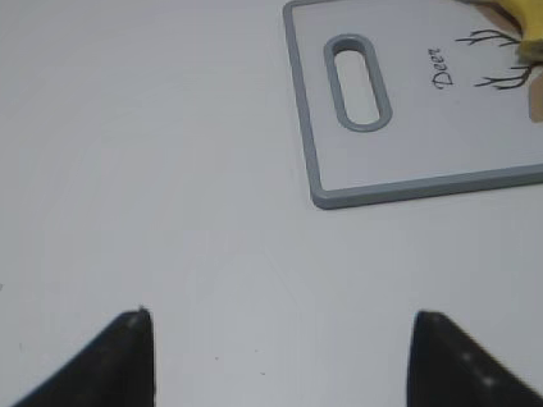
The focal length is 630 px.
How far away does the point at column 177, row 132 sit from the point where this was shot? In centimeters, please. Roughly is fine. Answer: About 47 centimeters.
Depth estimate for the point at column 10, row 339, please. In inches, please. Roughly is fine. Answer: About 15 inches.
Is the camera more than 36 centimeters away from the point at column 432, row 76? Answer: Yes.
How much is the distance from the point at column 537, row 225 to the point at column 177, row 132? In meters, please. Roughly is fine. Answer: About 0.26 meters.
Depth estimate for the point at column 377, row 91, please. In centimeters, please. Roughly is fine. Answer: About 47 centimeters.
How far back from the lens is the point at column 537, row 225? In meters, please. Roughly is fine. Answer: About 0.39 meters.
